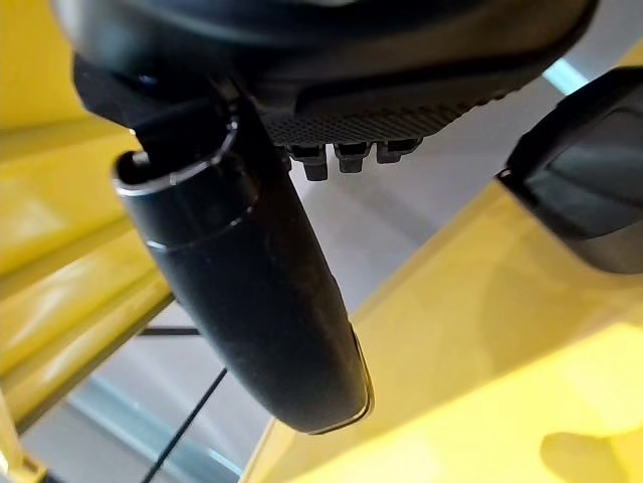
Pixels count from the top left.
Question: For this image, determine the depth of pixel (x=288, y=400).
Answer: 9.0 cm

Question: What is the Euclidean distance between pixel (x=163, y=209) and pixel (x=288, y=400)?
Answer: 6.4 cm

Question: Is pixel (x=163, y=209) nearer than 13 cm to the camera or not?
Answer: yes

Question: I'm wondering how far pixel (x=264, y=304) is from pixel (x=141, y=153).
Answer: 4.3 cm

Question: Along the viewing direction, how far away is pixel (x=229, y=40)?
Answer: 4.9 cm

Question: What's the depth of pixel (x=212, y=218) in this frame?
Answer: 6.3 cm

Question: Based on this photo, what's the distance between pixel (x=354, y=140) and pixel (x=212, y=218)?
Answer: 4.4 cm

